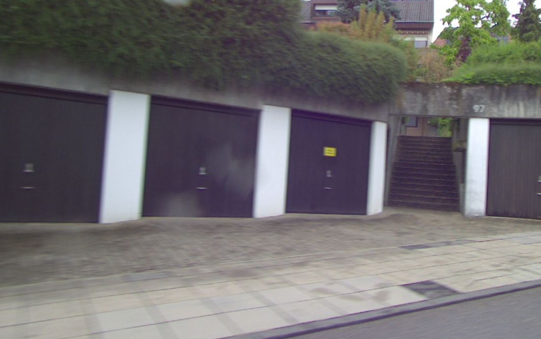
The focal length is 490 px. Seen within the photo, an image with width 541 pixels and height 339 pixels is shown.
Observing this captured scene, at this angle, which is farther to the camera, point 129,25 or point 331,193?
point 331,193

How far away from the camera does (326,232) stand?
887 cm

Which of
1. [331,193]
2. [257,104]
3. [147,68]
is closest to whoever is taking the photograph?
[147,68]

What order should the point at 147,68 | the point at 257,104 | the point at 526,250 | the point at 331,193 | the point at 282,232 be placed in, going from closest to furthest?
the point at 526,250, the point at 282,232, the point at 147,68, the point at 257,104, the point at 331,193

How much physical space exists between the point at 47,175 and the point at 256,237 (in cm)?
410

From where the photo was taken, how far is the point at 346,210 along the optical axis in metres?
12.2

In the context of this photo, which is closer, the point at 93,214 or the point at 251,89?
the point at 93,214

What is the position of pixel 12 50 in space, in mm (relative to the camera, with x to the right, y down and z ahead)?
(-4411, -1974, 8788)

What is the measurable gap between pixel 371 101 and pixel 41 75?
7.30 meters

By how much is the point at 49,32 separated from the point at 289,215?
575 centimetres

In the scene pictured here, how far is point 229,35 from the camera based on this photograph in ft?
33.1

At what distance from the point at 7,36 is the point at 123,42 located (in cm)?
179

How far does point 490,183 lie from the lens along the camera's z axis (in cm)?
1160

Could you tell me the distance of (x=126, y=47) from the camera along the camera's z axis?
9277 millimetres

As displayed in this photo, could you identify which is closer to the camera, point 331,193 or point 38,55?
point 38,55

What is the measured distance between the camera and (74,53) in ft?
29.5

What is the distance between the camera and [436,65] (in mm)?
31955

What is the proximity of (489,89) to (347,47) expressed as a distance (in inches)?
145

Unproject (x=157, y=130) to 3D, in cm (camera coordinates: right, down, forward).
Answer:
(-229, -77, 1019)

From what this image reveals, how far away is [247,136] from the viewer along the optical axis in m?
11.0

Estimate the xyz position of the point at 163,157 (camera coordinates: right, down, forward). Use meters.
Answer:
(-2.18, -0.25, 10.29)

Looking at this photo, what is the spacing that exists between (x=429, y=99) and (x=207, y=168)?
5817 mm

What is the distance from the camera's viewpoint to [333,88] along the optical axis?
1126cm
